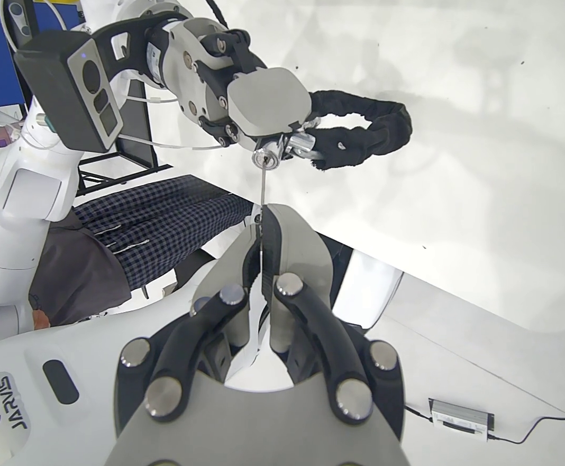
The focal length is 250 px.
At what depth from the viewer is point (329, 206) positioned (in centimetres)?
51.2

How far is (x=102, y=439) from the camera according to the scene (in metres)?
0.275

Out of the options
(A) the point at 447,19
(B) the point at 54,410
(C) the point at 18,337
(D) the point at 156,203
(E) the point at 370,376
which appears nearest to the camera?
(E) the point at 370,376

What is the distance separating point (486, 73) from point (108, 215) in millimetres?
990

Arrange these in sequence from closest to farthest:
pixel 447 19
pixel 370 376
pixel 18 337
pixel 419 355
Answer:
pixel 370 376, pixel 447 19, pixel 18 337, pixel 419 355

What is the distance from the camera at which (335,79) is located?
39.9 centimetres

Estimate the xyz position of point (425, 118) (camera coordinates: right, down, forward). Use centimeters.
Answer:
(20.4, -16.4, 36.2)

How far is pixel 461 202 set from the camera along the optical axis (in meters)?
0.386

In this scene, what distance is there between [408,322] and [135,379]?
1.405 metres

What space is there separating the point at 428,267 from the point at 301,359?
45.3 cm

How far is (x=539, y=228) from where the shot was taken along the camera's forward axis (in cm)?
34.4

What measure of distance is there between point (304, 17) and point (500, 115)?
0.316 meters

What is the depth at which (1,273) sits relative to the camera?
1.182 ft

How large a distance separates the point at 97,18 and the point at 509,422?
1.943 metres

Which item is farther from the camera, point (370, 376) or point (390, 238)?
point (390, 238)

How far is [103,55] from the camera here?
0.563 feet

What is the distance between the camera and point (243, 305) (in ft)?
0.279

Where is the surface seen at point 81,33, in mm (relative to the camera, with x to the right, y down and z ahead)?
(-115, -114, 127)

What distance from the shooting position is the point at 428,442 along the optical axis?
1553 mm

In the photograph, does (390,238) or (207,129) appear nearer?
(207,129)

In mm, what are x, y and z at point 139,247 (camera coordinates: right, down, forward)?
(-489, 50, 829)

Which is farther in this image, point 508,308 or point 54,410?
point 508,308

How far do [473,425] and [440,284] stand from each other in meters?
1.312
